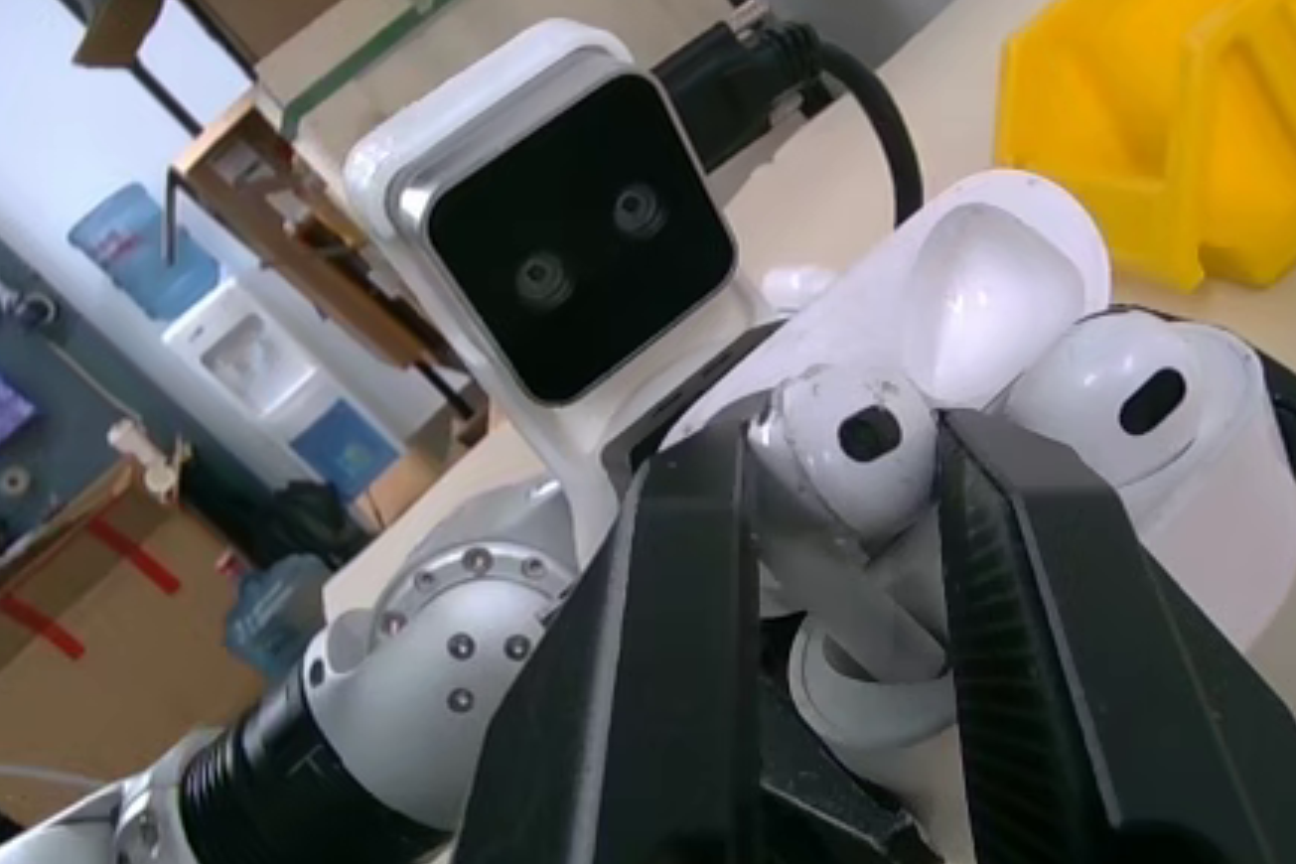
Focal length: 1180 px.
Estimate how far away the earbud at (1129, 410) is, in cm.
9.9
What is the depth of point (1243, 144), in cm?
30.9
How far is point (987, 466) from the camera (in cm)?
8.2
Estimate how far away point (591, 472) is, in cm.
19.3
